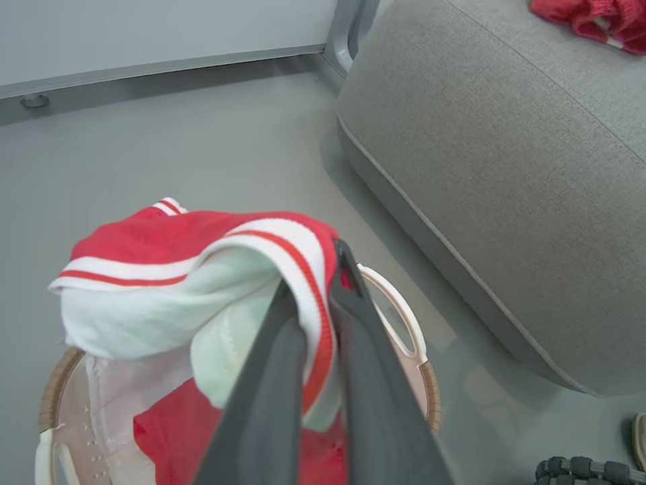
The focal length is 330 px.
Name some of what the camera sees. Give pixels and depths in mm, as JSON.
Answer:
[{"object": "red garment", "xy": [184, 248], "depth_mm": 120}]

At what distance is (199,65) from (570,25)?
54.3 centimetres

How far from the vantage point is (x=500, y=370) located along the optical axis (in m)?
0.52

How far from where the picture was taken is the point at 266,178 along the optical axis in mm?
568

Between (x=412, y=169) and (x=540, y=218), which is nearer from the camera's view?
(x=540, y=218)

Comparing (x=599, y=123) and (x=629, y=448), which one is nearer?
(x=599, y=123)

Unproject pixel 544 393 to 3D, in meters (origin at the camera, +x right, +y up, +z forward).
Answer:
(0.344, -0.234, 0.514)

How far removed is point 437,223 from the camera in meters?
0.45

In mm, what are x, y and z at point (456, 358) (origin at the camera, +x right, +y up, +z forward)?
(201, -174, 504)

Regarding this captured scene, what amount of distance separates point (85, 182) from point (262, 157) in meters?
0.28

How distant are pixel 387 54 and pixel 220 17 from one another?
302 mm

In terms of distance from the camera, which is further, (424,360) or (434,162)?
(434,162)

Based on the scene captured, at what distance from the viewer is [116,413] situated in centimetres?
27.6

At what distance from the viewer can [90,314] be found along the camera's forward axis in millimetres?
111

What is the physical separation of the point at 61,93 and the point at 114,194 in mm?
242

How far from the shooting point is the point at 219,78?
0.66 metres

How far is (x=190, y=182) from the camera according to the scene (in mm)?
519

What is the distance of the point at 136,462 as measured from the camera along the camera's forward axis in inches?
10.83
